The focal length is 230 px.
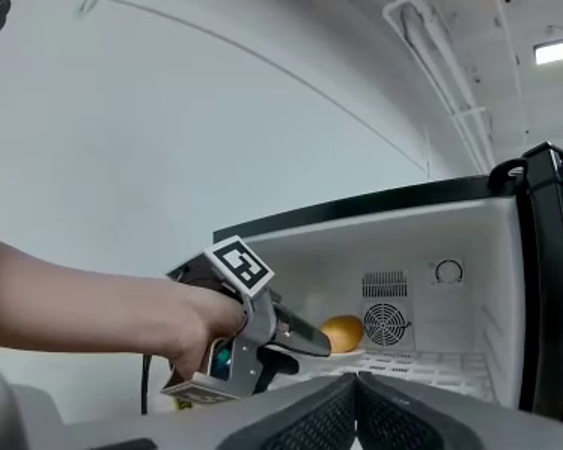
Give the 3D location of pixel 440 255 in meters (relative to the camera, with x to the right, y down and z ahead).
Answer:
(0.254, 0.045, 0.305)

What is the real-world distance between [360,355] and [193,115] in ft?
2.726

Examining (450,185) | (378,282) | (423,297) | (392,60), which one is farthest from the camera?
(392,60)

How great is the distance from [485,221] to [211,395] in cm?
27.7

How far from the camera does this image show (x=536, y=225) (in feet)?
0.284

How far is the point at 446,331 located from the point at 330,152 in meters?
0.978

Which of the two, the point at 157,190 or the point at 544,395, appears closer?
the point at 544,395

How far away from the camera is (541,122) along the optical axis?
1852 millimetres

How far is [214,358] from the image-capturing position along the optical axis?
179mm

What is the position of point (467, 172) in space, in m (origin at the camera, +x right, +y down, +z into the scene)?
(2.983, -1.014, 2.928)

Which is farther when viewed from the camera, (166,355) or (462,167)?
(462,167)

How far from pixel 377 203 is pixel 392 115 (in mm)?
1761

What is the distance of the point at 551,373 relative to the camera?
55mm

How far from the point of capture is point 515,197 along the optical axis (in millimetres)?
113

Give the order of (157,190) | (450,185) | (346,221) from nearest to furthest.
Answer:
(450,185) → (346,221) → (157,190)

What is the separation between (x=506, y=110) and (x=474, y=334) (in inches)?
148.59

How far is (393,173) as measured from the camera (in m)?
1.437

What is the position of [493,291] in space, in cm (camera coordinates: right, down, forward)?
(21.9, 6.7, 16.3)

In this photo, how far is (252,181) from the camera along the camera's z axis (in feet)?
2.741

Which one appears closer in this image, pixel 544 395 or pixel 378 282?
pixel 544 395

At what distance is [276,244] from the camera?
0.305 m

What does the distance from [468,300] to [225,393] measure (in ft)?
1.158

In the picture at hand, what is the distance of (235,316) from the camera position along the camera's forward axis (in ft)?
0.666
